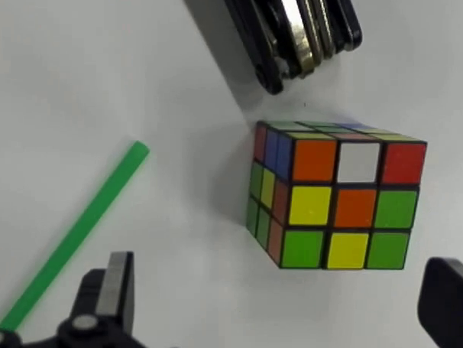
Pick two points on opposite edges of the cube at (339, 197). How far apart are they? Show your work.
True size ≈ 7.1 cm
Opposite edges: (249, 188), (416, 205)
Apparent size = √((416 - 249)² + (205 - 188)²) = 168 px
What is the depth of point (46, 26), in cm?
22.6
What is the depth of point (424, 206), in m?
0.268
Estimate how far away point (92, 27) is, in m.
0.227
